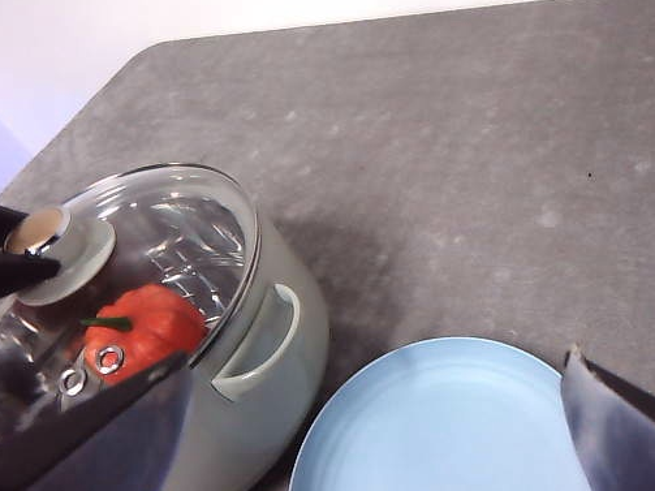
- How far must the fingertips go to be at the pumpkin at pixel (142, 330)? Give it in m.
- 0.309 metres, roughly.
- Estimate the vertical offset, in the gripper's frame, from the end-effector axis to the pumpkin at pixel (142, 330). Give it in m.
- It's 0.120 metres down.
